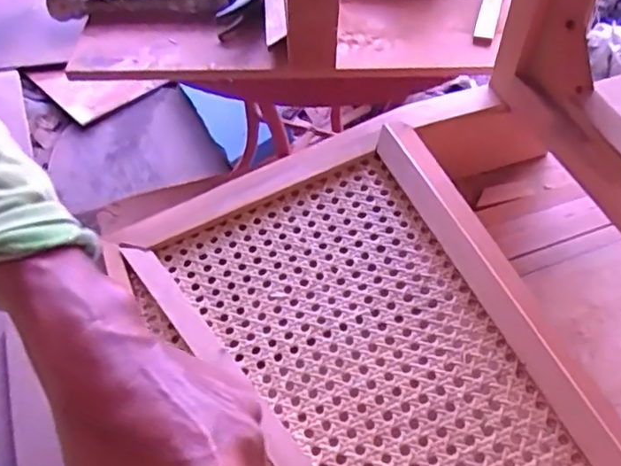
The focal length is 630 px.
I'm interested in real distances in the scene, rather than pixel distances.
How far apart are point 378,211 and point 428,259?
0.068m

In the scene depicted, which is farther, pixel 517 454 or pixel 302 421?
pixel 302 421

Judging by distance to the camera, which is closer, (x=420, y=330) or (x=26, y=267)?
(x=26, y=267)

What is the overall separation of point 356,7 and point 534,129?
0.263 m

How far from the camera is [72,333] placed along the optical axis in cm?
30.7

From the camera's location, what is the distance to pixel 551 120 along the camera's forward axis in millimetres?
562

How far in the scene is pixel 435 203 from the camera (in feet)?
1.792

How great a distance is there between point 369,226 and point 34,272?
30.0 centimetres

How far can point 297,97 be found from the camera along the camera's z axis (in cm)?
72.1

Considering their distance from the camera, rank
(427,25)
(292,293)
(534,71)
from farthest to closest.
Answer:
(427,25), (534,71), (292,293)

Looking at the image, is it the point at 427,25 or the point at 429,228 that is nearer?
the point at 429,228

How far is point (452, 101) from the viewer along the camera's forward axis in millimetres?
621

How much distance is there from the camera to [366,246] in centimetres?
53.6

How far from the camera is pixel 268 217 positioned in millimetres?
571

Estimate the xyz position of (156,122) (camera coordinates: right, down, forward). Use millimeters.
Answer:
(-390, -280, 1632)

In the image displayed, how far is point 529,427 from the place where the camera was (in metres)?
0.425

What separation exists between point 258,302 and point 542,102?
31.5 centimetres

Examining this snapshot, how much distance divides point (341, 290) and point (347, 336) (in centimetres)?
4.2

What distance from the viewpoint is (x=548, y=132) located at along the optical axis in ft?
1.865

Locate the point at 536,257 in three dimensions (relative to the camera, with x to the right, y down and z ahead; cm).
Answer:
(22.2, 2.4, 60.6)

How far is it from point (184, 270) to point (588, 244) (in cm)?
39.4

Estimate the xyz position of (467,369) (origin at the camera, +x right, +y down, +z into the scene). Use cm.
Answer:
(11.6, 10.1, 45.8)

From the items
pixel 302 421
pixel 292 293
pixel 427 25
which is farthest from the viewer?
pixel 427 25
